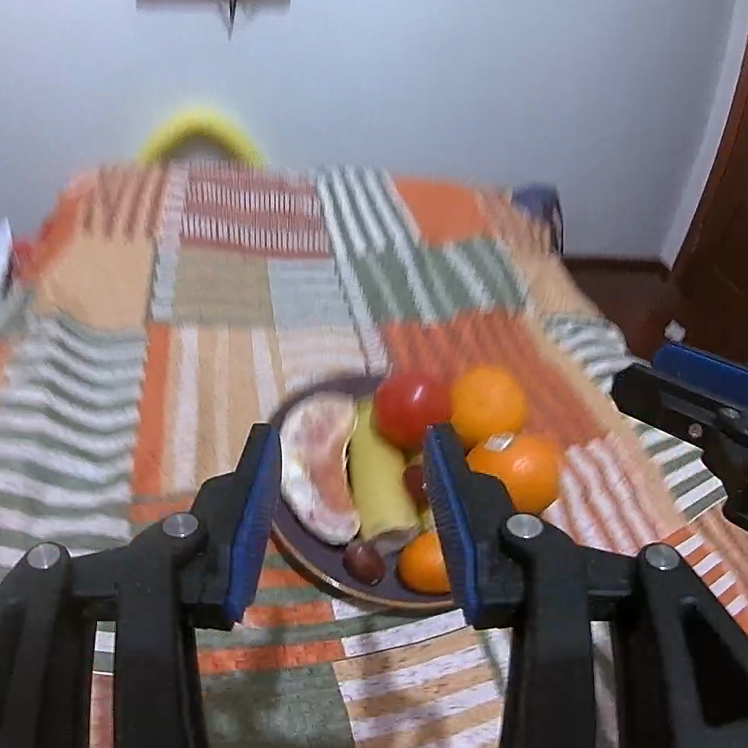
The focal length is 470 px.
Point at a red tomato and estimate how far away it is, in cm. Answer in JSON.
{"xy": [411, 403], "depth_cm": 27.4}
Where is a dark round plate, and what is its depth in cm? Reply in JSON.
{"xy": [305, 551], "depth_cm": 23.5}
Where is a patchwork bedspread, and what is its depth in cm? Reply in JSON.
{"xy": [182, 296], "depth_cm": 43.1}
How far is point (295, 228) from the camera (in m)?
0.556
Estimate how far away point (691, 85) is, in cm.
141.7
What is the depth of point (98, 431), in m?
0.293
